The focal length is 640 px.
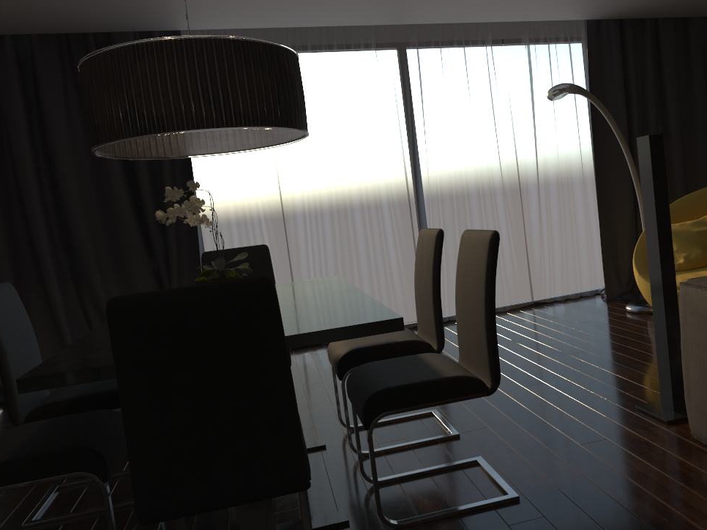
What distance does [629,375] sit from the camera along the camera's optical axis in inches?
137

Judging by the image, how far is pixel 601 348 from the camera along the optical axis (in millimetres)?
4132

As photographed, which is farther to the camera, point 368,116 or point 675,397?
point 368,116

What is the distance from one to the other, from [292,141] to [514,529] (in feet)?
5.74

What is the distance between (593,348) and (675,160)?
8.85 ft

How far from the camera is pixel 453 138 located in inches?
224

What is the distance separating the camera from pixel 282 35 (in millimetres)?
5281

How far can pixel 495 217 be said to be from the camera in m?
5.79

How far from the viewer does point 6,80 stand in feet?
15.1

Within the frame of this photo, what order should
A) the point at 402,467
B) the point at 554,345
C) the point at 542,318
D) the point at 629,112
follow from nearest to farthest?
the point at 402,467, the point at 554,345, the point at 542,318, the point at 629,112

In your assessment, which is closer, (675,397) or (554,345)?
(675,397)

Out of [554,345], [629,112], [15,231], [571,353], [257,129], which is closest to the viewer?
[257,129]

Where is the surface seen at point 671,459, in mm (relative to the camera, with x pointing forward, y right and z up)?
(2382, 1220, -749)

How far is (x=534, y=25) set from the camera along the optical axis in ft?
19.1

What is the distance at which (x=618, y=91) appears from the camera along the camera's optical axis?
5.60 metres

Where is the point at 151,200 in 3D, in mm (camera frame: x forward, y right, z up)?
(4938, -1488, 482)

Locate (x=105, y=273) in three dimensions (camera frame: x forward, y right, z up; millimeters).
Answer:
(4922, -1801, -60)

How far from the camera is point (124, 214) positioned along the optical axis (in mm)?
4884

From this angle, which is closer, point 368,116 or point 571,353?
point 571,353

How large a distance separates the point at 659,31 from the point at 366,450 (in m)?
4.92

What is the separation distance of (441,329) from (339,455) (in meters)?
0.74

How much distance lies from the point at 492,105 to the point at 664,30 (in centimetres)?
178

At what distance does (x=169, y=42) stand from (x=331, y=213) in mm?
3294
